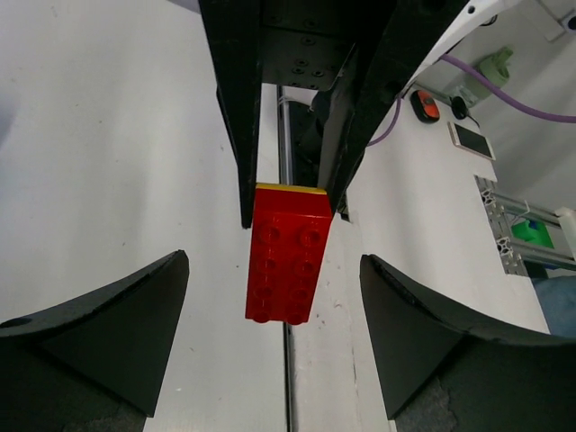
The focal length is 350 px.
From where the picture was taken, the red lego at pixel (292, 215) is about 6 inches away.
